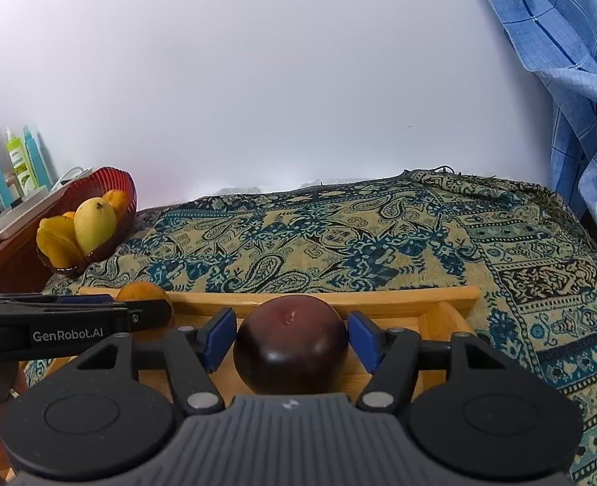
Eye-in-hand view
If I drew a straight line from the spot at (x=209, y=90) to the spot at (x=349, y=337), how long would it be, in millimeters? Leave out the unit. 509
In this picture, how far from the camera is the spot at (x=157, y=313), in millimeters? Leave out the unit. 171
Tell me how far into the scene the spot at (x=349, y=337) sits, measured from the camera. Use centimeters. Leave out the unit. 13.1
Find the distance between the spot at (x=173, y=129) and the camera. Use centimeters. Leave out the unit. 53.1
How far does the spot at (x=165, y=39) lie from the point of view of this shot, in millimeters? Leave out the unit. 427
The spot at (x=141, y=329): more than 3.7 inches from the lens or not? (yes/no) Yes
